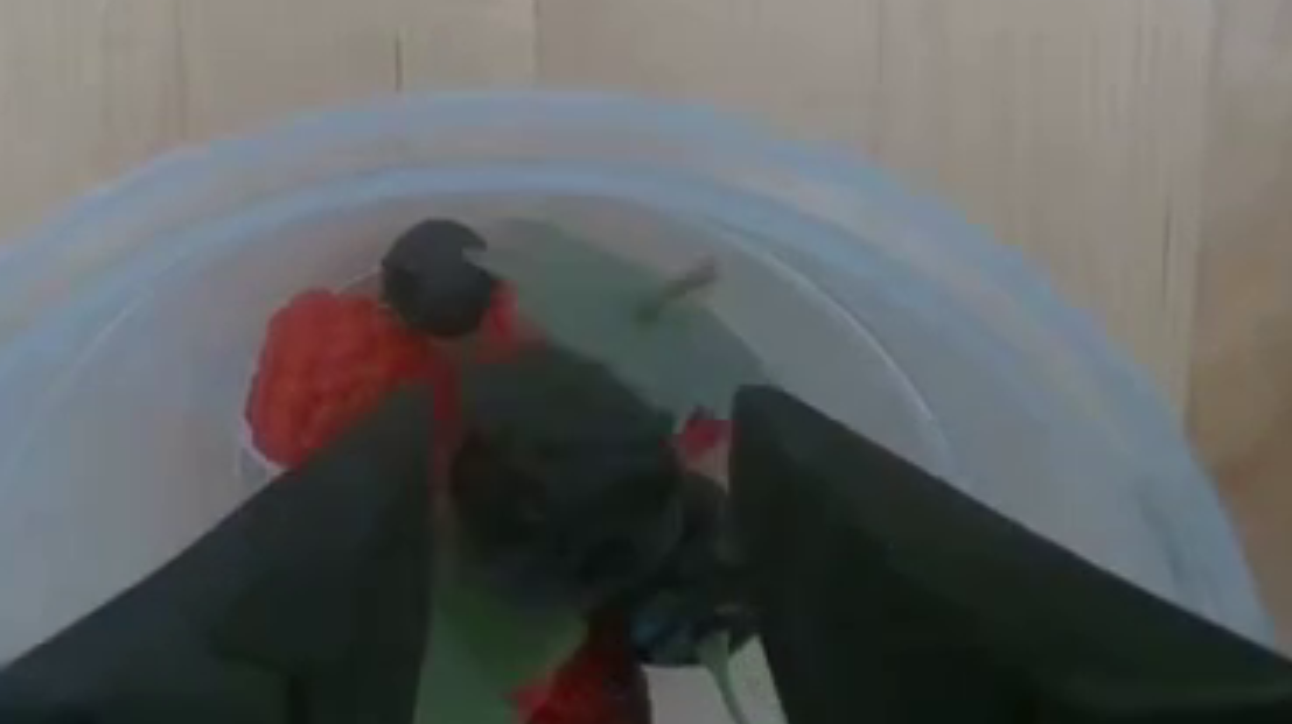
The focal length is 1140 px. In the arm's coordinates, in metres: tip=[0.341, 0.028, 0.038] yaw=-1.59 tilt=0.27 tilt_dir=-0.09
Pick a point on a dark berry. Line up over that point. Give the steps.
Dark berry: at (439, 288)
Going straight down, the gripper lands at: (562, 369)
Offset right in the image ≈ -0.015 m
Offset up in the image ≈ 0.014 m
Image right, in the arm's axes = (cos(yaw), sin(yaw)) = (cos(-1.59), sin(-1.59)) = (-0.019, -1.000)
Image up, in the arm's axes = (-sin(yaw), cos(yaw)) = (1.000, -0.019)
Move = offset right × image right + offset up × image up = -0.015 × (-0.019, -1.000) + 0.014 × (1.000, -0.019) = (0.014, 0.015) m
Goal = tip + move = (0.341, 0.028) + (0.014, 0.015) = (0.355, 0.043) m
Distance to move = √(0.014² + 0.015²) = 0.021 m
Lined up before the move (within 0.02 m)? 0.021 ≥ 0.02, so no
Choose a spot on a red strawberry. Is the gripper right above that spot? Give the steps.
Red strawberry: at (337, 355)
Going straight down, the gripper lands at: (562, 369)
Offset right in the image ≈ -0.027 m
Offset up in the image ≈ 0.005 m
Image right, in the arm's axes = (cos(yaw), sin(yaw)) = (cos(-1.59), sin(-1.59)) = (-0.019, -1.000)
Image up, in the arm's axes = (-sin(yaw), cos(yaw)) = (1.000, -0.019)
Move = offset right × image right + offset up × image up = -0.027 × (-0.019, -1.000) + 0.005 × (1.000, -0.019) = (0.006, 0.027) m
Goal = tip + move = (0.341, 0.028) + (0.006, 0.027) = (0.347, 0.055) m
Distance to move = √(0.006² + 0.027²) = 0.028 m
Lined up (within 0.02 m)? 0.028 ≥ 0.02, so no
